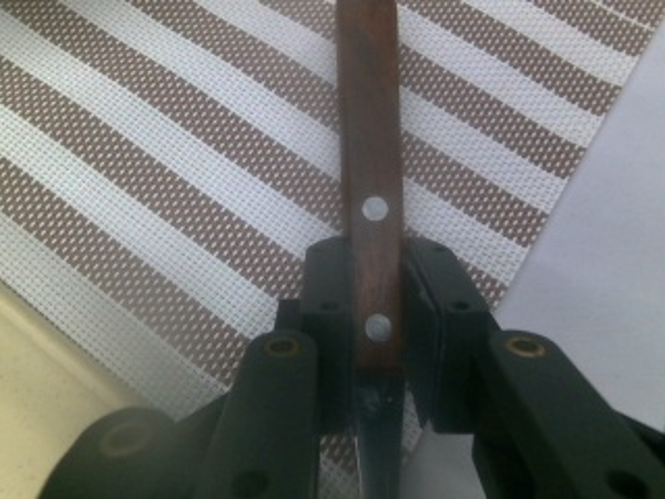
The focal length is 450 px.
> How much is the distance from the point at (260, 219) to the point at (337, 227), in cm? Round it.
around 2 cm
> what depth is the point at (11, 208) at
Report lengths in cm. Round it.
around 12 cm
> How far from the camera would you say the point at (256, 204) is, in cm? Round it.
around 12 cm
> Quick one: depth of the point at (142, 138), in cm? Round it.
around 12 cm
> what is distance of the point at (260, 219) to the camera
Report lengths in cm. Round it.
around 11 cm
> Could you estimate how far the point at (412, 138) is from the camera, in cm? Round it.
around 12 cm
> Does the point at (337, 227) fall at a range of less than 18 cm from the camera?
yes
